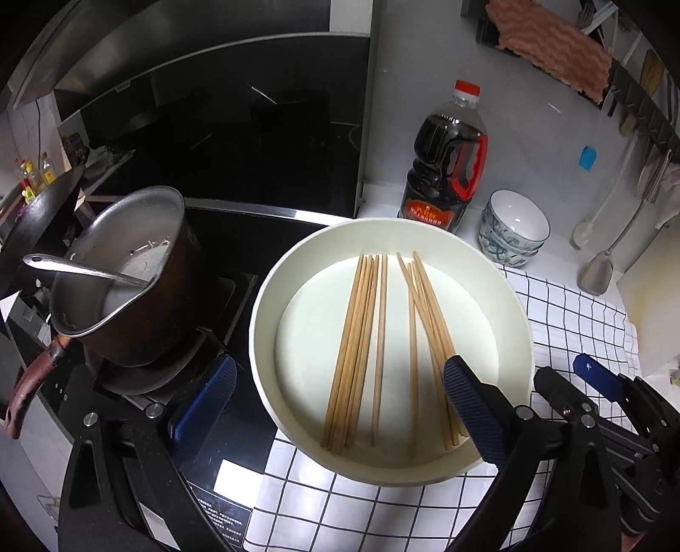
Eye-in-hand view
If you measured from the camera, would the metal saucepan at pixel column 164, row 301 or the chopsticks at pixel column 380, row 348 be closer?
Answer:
Out of the metal saucepan at pixel column 164, row 301 and the chopsticks at pixel column 380, row 348, closest to the camera is the metal saucepan.
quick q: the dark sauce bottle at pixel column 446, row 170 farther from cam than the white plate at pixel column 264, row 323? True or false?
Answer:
True.
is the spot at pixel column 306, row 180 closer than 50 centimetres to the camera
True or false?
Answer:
True.
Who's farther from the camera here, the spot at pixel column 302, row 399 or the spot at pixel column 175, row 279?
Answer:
Comparing the spot at pixel column 302, row 399 with the spot at pixel column 175, row 279, the object at greater depth is the spot at pixel column 302, row 399.
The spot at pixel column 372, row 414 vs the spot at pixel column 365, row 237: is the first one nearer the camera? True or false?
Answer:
True.
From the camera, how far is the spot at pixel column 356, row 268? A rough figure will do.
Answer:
The picture puts the spot at pixel column 356, row 268 at a depth of 33 centimetres.
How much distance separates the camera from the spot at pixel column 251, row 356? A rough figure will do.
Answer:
The z-distance from the camera to the spot at pixel column 251, row 356 is 20 centimetres.
